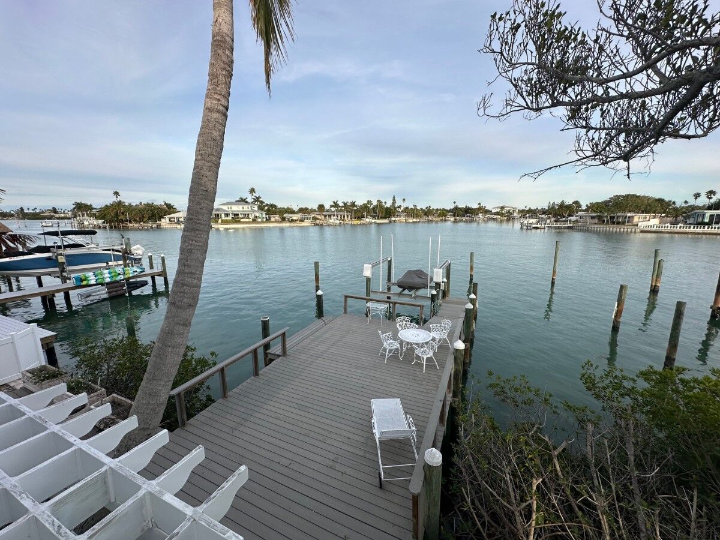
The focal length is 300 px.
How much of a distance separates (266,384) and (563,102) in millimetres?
7096

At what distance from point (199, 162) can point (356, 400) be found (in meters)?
5.03

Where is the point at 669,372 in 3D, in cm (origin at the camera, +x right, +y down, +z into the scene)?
(496, 164, 480)

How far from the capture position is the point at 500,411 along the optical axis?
7941 millimetres

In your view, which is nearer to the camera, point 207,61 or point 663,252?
point 207,61

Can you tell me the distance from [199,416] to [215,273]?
2280 centimetres

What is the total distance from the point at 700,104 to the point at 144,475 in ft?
28.0

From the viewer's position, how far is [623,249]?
3900 cm

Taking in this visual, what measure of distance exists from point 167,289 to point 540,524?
23118 mm

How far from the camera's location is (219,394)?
28.1 ft

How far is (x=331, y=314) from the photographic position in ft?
53.1

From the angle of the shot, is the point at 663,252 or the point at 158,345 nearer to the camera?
the point at 158,345

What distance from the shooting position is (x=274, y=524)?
11.9 feet

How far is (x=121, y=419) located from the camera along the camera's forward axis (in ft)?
17.4

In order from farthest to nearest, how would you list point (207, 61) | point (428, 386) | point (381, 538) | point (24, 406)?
1. point (428, 386)
2. point (207, 61)
3. point (381, 538)
4. point (24, 406)

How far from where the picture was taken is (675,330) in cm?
1060

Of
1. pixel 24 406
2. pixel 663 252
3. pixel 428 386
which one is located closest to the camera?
pixel 24 406

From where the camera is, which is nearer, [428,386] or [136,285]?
[428,386]

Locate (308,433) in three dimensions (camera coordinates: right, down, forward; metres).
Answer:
(-0.90, 2.82, 5.17)

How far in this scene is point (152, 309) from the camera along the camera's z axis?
17.3 m

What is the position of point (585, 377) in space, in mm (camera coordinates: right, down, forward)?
(4332, 2065, 5746)

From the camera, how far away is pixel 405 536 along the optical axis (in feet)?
11.5

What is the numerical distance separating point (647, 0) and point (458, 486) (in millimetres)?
6295
